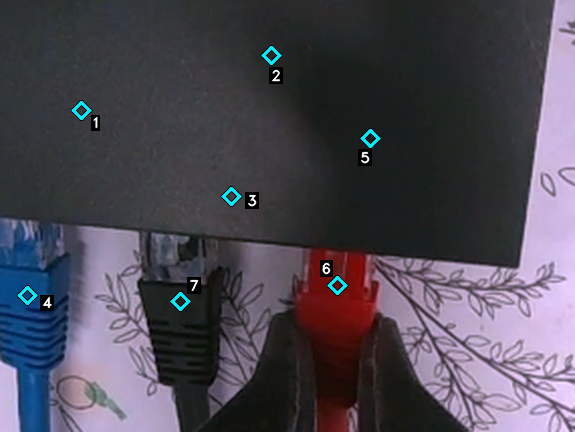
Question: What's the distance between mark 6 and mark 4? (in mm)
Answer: ~59 millimeters

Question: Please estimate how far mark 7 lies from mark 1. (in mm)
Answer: ~39 millimeters

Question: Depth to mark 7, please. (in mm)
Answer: ~144 millimeters

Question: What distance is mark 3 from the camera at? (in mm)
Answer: ~124 millimeters

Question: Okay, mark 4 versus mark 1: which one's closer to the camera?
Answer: Mark 1

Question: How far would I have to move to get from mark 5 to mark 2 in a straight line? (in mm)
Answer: ~19 millimeters

